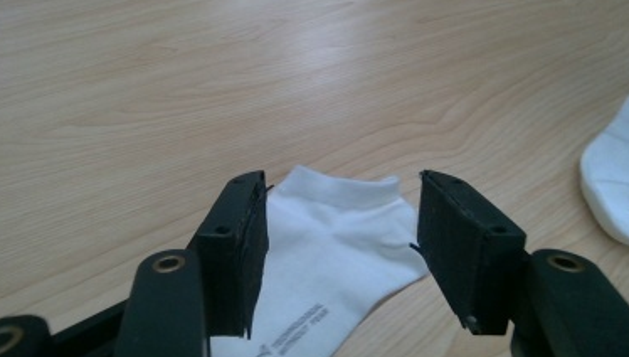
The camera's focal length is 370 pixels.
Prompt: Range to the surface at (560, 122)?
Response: About 26.8 centimeters.

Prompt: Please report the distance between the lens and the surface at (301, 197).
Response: About 20.8 centimeters.

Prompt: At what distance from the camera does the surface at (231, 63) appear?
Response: About 28.4 centimeters.

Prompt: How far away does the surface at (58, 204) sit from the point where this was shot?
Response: About 20.3 centimeters.

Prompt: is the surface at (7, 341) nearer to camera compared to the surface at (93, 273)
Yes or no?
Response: Yes.

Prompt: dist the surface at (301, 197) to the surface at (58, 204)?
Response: About 13.9 centimeters.

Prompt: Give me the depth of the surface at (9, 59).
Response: About 27.1 centimeters.

